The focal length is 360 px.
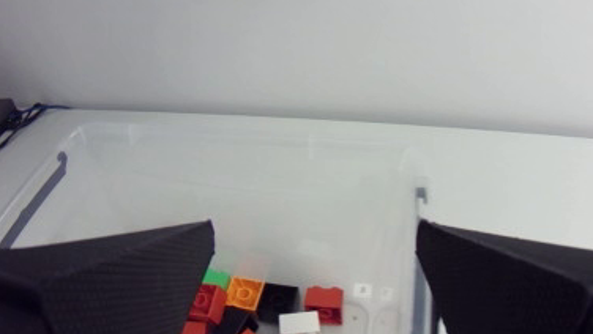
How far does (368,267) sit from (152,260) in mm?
219

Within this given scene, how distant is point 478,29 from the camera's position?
38.5cm

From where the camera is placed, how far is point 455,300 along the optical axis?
0.268ft

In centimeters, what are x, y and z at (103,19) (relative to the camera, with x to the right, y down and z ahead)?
(-33.8, -24.4, 51.6)

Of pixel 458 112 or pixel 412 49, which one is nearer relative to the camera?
pixel 412 49

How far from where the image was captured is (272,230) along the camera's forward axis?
269mm

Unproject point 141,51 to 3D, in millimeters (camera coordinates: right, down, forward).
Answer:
(-266, -190, 544)

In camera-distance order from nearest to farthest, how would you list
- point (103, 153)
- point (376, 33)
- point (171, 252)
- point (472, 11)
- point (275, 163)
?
1. point (171, 252)
2. point (275, 163)
3. point (103, 153)
4. point (472, 11)
5. point (376, 33)

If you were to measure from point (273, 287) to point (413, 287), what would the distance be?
0.192m

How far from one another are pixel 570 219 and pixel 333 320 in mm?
295

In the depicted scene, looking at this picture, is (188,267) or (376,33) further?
(376,33)

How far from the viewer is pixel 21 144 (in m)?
0.616

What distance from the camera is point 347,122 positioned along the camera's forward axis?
20.67 inches

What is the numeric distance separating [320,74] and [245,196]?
0.959 feet

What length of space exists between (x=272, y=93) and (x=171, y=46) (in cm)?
18.1

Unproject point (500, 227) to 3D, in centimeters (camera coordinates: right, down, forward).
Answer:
(22.1, 7.1, 34.4)

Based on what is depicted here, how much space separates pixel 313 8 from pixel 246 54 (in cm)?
12.5

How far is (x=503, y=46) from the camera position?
390 mm

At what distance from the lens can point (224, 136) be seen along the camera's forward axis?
0.233 metres

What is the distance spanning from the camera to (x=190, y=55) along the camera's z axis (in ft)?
1.729

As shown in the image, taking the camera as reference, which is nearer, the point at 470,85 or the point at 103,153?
the point at 103,153

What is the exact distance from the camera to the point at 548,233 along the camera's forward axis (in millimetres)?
323

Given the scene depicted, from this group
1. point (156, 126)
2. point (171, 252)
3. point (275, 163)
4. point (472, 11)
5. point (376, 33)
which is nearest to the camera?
point (171, 252)
